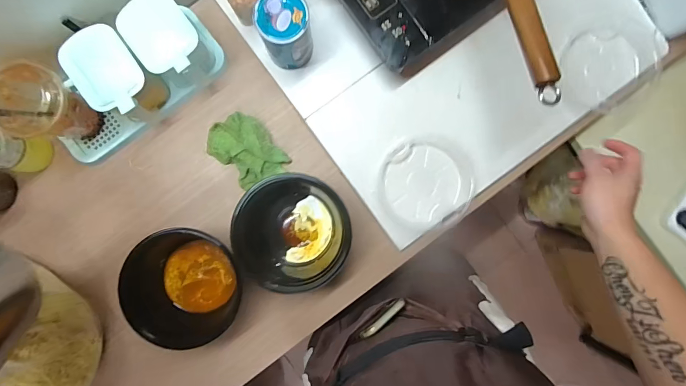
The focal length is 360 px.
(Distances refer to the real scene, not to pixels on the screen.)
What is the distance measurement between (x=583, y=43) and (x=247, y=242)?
0.62m

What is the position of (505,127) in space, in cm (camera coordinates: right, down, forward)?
(26.6, -10.7, 59.8)

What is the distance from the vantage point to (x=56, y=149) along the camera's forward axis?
0.58m

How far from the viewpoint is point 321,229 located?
59.4 cm

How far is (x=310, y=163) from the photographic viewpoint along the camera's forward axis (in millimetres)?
605

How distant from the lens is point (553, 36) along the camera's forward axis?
59.9 cm

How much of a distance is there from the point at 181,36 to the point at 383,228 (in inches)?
15.78

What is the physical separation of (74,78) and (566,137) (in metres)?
0.74

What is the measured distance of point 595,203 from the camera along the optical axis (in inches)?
18.54

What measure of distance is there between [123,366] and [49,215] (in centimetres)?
27.4

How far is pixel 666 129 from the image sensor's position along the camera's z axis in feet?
2.18

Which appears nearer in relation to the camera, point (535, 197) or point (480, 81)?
point (480, 81)

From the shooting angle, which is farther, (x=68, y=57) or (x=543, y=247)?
(x=543, y=247)

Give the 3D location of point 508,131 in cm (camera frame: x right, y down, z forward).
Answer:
(27.1, -10.0, 59.8)

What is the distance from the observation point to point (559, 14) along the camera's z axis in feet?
1.94

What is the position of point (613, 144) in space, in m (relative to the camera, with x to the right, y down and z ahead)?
(0.384, -0.069, 0.519)

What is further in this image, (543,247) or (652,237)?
(543,247)

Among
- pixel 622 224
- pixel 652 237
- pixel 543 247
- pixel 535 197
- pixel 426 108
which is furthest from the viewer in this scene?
pixel 543 247

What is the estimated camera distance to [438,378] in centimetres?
35.3

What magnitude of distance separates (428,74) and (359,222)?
26.4cm

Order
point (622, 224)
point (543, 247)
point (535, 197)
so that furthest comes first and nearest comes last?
point (543, 247), point (535, 197), point (622, 224)

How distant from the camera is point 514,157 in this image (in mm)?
597

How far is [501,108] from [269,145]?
38.0 centimetres
